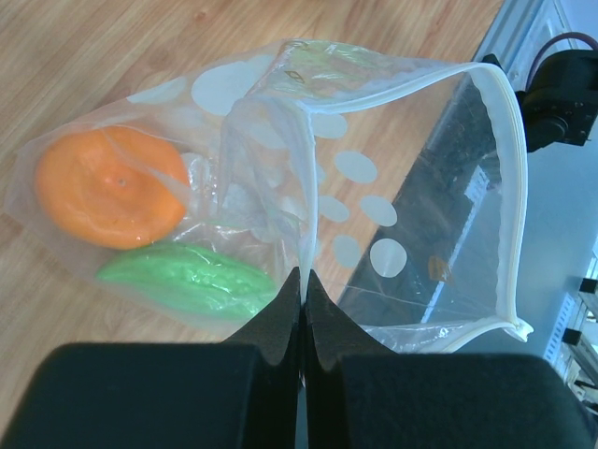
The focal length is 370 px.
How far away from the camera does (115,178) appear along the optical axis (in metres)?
0.224

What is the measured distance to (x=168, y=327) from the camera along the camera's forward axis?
11.32 inches

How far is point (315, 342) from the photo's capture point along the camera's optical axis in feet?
0.249

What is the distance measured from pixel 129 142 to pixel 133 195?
1.30 inches

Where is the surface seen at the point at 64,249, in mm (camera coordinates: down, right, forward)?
(15, -164, 245)

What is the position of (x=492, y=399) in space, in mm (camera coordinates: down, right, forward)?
(14, 16, 30)

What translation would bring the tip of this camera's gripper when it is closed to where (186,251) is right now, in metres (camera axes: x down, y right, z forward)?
(-0.004, -0.081, 0.103)

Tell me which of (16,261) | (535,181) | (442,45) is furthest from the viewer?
(535,181)

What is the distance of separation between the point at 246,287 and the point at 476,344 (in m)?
0.413

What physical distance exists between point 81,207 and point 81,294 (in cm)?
7.3

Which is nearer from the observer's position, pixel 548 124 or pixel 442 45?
pixel 548 124

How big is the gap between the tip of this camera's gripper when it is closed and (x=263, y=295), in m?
0.131

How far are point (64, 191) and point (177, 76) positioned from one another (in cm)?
12.2

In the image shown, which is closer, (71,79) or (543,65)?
(71,79)

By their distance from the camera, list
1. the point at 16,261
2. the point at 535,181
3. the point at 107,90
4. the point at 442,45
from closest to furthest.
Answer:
the point at 16,261, the point at 107,90, the point at 442,45, the point at 535,181

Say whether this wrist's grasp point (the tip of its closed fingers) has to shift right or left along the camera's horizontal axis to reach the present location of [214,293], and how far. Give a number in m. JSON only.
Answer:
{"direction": "left", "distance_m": 0.062}

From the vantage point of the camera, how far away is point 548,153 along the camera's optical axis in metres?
0.596

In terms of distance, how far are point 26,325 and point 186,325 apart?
0.344 ft

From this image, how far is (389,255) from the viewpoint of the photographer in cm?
41.3

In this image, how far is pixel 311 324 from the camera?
0.289ft

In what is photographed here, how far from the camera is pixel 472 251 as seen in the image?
1.570 ft

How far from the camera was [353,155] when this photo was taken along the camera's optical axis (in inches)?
15.04

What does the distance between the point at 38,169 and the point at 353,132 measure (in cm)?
27.4

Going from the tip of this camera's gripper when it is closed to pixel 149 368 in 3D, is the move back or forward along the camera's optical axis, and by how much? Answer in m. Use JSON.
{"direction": "back", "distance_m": 0.117}

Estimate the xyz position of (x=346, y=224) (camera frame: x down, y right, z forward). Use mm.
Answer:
(-3, 42, 380)

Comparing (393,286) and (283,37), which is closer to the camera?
(283,37)

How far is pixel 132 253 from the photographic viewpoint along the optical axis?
241 millimetres
